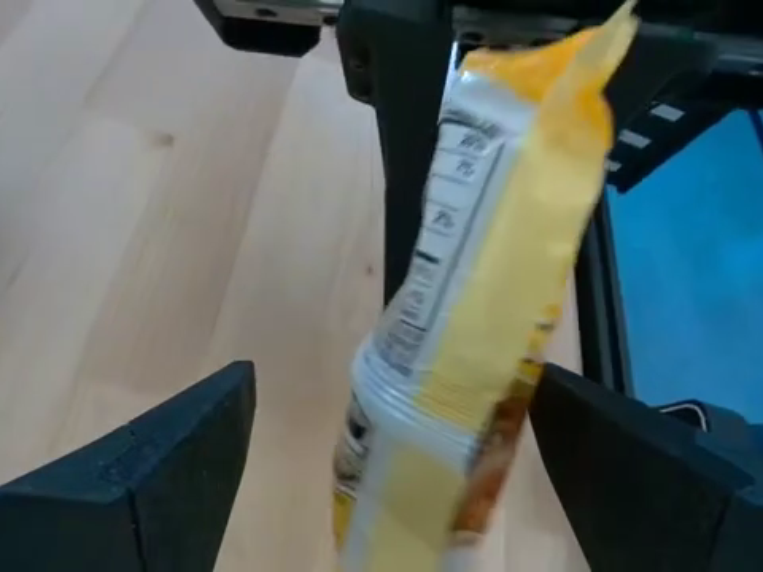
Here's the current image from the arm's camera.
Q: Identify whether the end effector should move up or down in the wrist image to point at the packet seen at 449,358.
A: up
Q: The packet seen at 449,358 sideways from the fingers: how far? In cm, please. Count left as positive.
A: -0.8
